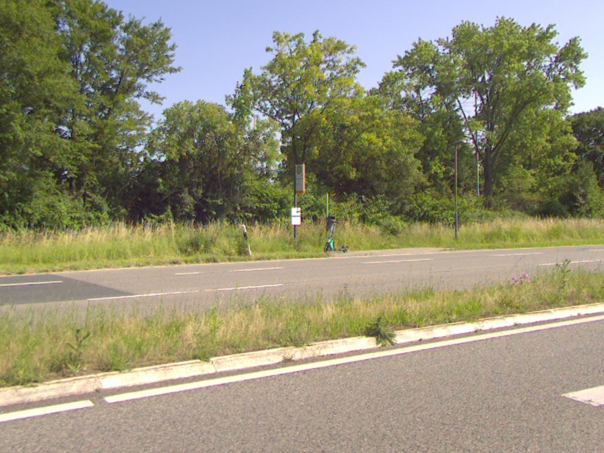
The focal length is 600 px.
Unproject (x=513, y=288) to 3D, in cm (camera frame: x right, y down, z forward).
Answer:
(304, 86, 927)

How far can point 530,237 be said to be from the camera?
32119 mm

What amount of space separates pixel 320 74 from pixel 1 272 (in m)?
28.5

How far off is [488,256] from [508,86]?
1456 inches

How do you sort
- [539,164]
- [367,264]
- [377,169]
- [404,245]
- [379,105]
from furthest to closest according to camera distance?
[539,164], [377,169], [379,105], [404,245], [367,264]

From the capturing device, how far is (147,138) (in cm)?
2992

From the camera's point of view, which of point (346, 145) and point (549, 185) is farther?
point (549, 185)

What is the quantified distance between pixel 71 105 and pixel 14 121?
3514 millimetres

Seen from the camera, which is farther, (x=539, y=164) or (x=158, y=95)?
(x=539, y=164)

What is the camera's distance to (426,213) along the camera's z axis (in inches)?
1749

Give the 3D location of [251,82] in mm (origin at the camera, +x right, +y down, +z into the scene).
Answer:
(-3238, -8812, 37926)

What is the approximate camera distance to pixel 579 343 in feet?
22.1

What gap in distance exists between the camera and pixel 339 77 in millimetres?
36323

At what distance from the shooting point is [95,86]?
31299 mm

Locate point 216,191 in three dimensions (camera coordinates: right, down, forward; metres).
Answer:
(-4.56, -1.76, 31.45)

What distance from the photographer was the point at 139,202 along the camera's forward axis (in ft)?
103

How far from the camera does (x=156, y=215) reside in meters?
29.1

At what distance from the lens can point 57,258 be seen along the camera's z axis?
17.8 metres

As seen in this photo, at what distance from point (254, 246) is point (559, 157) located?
57890 millimetres

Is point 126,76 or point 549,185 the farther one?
point 549,185

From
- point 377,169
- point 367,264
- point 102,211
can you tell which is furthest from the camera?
point 377,169

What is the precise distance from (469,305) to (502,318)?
41 cm

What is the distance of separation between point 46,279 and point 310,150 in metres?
28.6
